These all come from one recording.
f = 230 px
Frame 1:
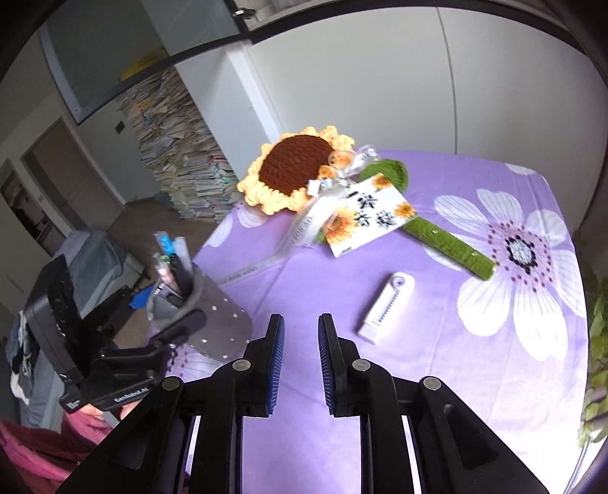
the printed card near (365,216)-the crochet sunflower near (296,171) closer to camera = The printed card.
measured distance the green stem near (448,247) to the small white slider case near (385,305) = 3.9 inches.
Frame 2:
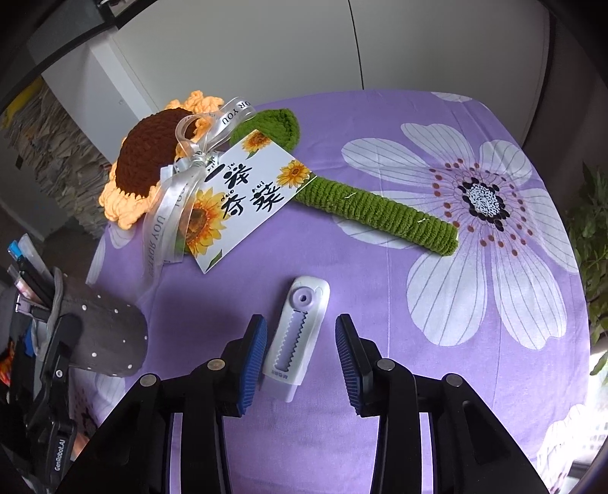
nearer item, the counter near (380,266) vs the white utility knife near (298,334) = The white utility knife.
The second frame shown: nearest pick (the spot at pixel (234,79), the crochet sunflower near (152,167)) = The crochet sunflower near (152,167).
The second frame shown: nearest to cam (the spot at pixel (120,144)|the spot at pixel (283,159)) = The spot at pixel (283,159).
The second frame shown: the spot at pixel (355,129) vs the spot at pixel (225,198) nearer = The spot at pixel (225,198).
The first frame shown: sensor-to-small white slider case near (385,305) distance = 8.3 inches.
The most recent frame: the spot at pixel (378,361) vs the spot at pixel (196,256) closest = The spot at pixel (378,361).
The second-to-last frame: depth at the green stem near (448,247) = 8.6 inches.
